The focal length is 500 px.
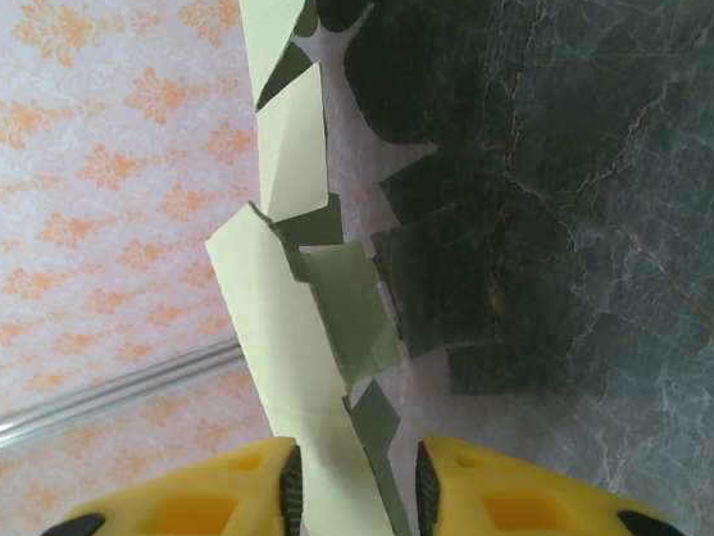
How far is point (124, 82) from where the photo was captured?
441 millimetres

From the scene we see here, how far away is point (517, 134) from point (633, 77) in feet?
0.174

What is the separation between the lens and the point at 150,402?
2.661ft

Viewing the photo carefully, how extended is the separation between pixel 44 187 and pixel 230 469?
1.681ft

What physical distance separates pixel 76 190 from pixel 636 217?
1.687 ft

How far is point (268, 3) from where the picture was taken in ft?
0.482

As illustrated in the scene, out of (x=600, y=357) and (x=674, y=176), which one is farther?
(x=600, y=357)

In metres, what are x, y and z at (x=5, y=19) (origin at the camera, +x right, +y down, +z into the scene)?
(-0.260, -0.184, 0.367)

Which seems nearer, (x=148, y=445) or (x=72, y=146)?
(x=72, y=146)

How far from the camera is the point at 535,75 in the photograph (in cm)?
17.5

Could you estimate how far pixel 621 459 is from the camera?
19.3 centimetres

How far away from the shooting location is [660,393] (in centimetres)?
16.6

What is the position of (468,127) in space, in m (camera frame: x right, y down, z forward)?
(0.048, -0.061, 0.217)

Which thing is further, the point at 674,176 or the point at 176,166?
the point at 176,166

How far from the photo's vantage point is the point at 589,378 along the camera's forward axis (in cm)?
19.6

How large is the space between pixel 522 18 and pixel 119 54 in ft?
1.214

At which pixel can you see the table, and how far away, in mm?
(480, 222), 231 mm

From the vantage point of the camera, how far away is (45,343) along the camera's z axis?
0.661 m

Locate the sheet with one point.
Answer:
[285, 301]
